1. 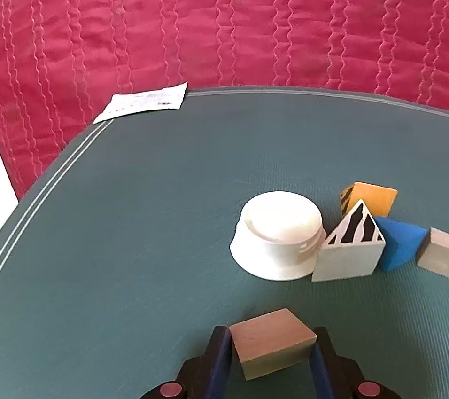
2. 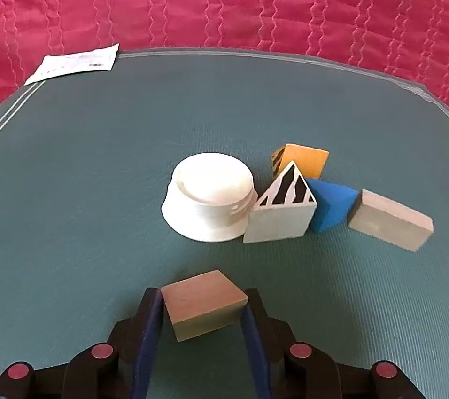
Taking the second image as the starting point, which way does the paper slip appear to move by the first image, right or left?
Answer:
right
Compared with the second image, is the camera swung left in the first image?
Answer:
yes
